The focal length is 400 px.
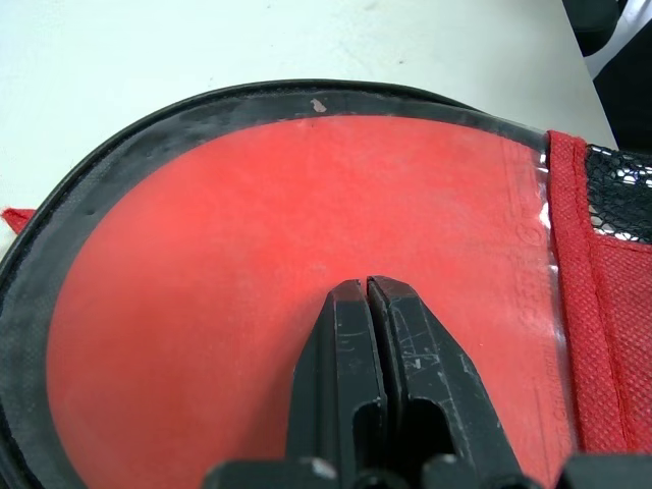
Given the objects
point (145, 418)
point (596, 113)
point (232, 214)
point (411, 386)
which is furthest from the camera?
point (596, 113)

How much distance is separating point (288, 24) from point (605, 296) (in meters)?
0.205

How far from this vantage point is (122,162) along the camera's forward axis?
0.129 m

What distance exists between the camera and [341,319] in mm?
74

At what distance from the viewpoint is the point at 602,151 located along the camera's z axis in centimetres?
13.7

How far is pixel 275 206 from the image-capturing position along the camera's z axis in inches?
4.84

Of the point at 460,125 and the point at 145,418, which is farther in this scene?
the point at 460,125

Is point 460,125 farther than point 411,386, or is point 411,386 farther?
point 460,125

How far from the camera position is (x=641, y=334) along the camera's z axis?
101 mm

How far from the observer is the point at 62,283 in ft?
0.349

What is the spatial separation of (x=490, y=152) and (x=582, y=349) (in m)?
0.071

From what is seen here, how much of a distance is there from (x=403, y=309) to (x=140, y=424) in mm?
65

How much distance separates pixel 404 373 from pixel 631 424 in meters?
0.067

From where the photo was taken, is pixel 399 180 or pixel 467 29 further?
pixel 467 29

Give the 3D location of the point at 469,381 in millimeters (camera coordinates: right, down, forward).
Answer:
(23, 21, 63)

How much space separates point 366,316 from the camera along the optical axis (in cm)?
7.5

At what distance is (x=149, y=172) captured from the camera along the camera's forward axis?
12.8 centimetres

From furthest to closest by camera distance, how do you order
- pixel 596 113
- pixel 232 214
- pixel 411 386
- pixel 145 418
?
pixel 596 113, pixel 232 214, pixel 145 418, pixel 411 386

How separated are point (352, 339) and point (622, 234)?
0.102 meters

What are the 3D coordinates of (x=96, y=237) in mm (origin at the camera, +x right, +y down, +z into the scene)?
(-66, -2, 114)

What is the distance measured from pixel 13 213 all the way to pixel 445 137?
156 millimetres

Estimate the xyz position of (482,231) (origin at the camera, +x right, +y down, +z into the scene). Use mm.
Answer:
(48, -4, 122)

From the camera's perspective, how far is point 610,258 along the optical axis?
0.115 m
